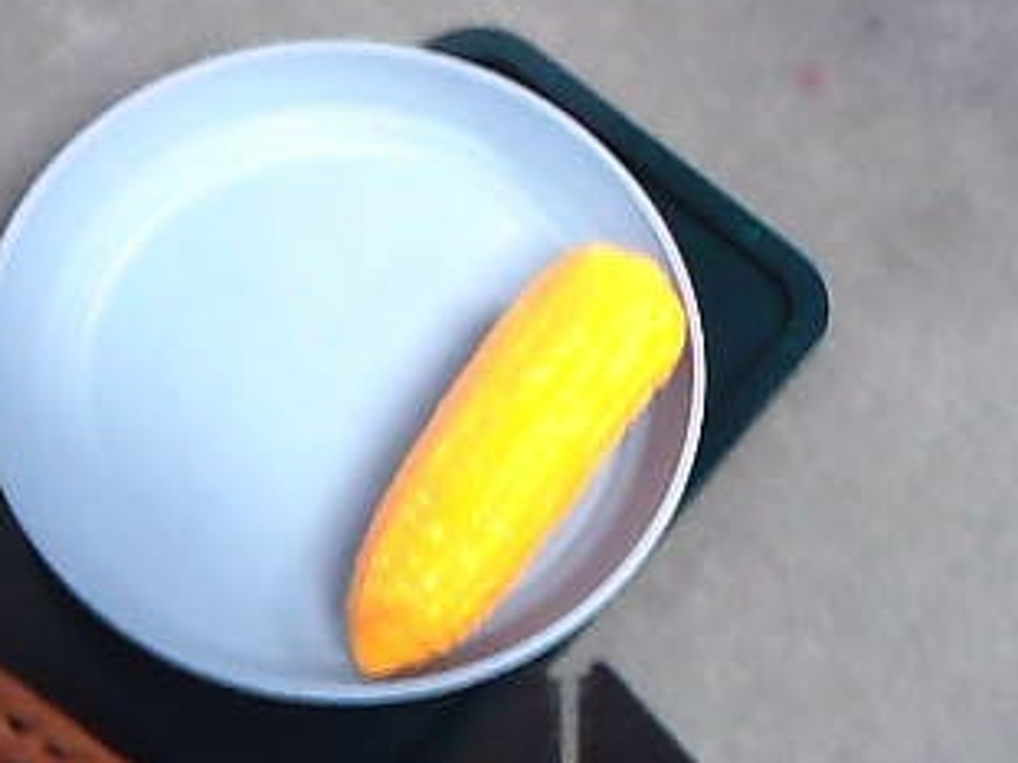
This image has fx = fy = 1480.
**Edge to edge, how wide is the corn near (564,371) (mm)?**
46

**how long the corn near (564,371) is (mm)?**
141

